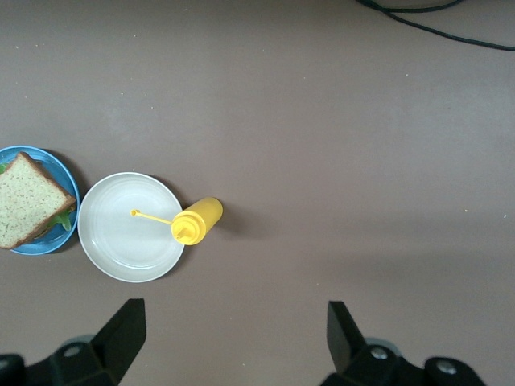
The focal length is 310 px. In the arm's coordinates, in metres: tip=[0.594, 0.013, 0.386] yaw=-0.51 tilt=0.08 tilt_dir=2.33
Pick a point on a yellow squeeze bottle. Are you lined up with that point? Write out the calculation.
Yellow squeeze bottle: pixel (191, 224)
Where the gripper would land: (267, 208)
Offset right in the picture ≈ -0.093 m
Offset up in the picture ≈ -0.002 m
Picture right, in the arm's axes = (cos(yaw), sin(yaw)) = (cos(-0.51), sin(-0.51)) = (0.873, -0.488)
Picture up, in the arm's axes = (-sin(yaw), cos(yaw)) = (0.488, 0.873)
Move = offset right × picture right + offset up × picture up = -0.093 × (0.873, -0.488) + (-0.002) × (0.488, 0.873) = (-0.082, 0.044) m
Target = tip + move = (0.594, 0.013) + (-0.082, 0.044) = (0.512, 0.057) m
Length of the move = √((-0.082)² + 0.044²) = 0.093 m
Lined up (within 0.02 m)? 0.093 ≥ 0.02, so no
